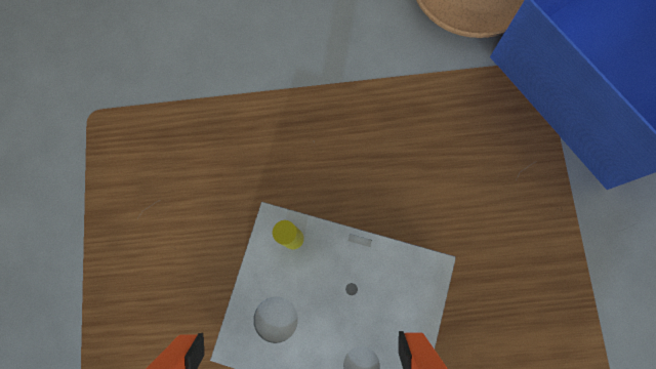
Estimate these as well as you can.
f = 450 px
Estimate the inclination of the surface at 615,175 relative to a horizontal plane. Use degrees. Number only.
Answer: 90
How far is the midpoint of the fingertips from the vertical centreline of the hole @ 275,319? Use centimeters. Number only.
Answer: 4
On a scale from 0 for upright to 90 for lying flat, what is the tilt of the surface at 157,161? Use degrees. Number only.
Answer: 90
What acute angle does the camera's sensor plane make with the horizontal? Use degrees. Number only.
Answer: 13
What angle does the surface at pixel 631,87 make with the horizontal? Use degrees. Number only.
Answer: 0
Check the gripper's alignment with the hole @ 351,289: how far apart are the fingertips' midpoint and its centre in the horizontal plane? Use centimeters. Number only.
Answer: 2
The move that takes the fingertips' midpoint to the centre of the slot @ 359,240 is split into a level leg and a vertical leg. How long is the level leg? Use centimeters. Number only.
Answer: 6
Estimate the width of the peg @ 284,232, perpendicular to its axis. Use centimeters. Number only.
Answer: 2
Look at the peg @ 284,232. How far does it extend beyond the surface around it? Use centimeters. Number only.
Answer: 5
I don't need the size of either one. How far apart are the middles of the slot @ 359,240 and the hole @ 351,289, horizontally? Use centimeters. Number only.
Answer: 4
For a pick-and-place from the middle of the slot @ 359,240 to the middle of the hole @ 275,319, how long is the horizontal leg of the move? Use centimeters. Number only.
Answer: 9
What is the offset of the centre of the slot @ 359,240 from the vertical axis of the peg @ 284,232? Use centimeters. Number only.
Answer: 5
